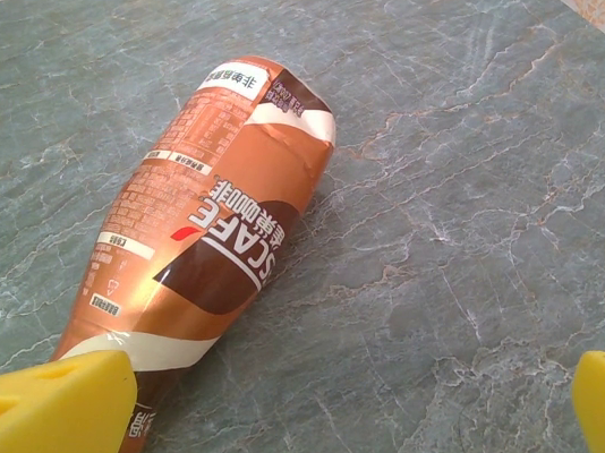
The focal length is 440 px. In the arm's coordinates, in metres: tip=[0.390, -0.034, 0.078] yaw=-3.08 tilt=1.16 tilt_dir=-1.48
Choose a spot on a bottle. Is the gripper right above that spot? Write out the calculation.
Bottle: pixel (190, 240)
Spot straight below the gripper: (367, 442)
Error right in the image ≈ -0.049 m
Error up in the image ≈ 0.044 m
Image right, in the arm's axes = (cos(yaw), sin(yaw)) = (cos(-3.08), sin(-3.08)) = (-0.998, -0.062)
Image up, in the arm's axes = (-sin(yaw), cos(yaw)) = (0.062, -0.998)
Move = error right × image right + error up × image up = -0.049 × (-0.998, -0.062) + 0.044 × (0.062, -0.998) = (0.052, -0.041) m
Target = tip + move = (0.390, -0.034) + (0.052, -0.041) = (0.442, -0.075) m
Length of the move = √(0.052² + (-0.041)²) = 0.066 m
Lined up (within 0.02 m)? 0.066 ≥ 0.02, so no
